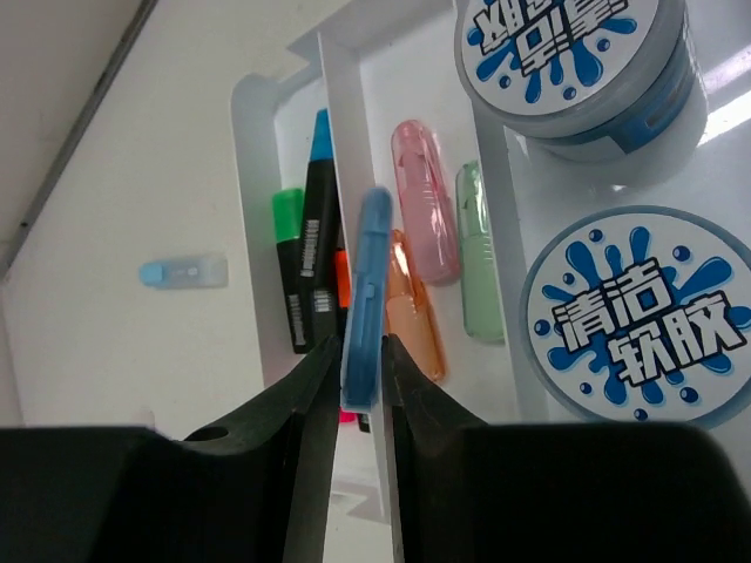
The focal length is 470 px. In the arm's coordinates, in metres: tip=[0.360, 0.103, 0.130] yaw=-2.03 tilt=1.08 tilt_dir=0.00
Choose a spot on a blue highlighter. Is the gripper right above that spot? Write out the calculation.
Blue highlighter: at (360, 360)
Where the gripper would land: (361, 344)
Error right in the picture ≈ 0.003 m
Error up in the picture ≈ -0.005 m
Picture right, in the arm's axes = (cos(yaw), sin(yaw)) = (cos(-2.03), sin(-2.03)) = (-0.443, -0.896)
Picture up, in the arm's axes = (-sin(yaw), cos(yaw)) = (0.896, -0.443)
Move = error right · picture right + error up · picture up = 0.003 · (-0.443, -0.896) + (-0.005) · (0.896, -0.443) = (-0.006, 0.000) m
New position = tip + move = (0.360, 0.103) + (-0.006, 0.000) = (0.354, 0.103) m
Length of the move = √((-0.006)² + 0.000²) = 0.006 m
Lined up (within 0.02 m)? 0.006 < 0.02, so yes
